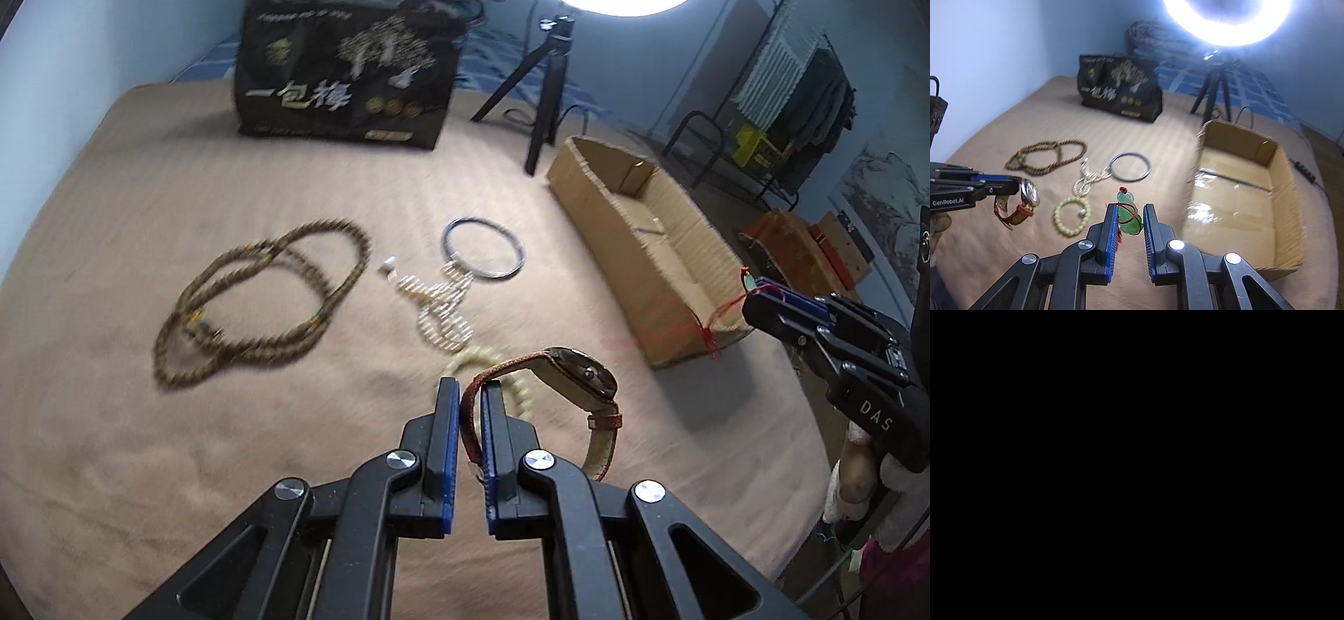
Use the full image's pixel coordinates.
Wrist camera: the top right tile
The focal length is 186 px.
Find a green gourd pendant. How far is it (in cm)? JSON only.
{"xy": [1130, 217], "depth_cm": 12.0}
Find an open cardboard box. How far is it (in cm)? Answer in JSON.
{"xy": [1240, 194], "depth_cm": 26.8}
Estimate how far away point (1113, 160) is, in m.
0.335
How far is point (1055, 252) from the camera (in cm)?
21.1
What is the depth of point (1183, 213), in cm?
25.0
